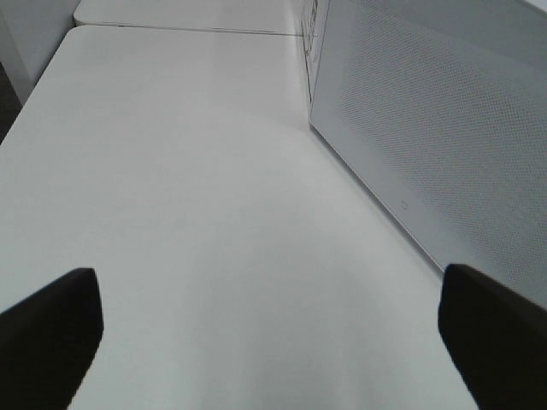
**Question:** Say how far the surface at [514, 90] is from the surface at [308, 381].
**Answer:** As the crow flies, the surface at [514, 90] to the surface at [308, 381] is 266 mm.

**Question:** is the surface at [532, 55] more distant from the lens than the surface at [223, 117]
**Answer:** No

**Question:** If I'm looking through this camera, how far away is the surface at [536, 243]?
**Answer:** Seen from the camera, the surface at [536, 243] lies at a depth of 309 mm.

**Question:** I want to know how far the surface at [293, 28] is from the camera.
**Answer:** The surface at [293, 28] appears at a camera distance of 736 mm.

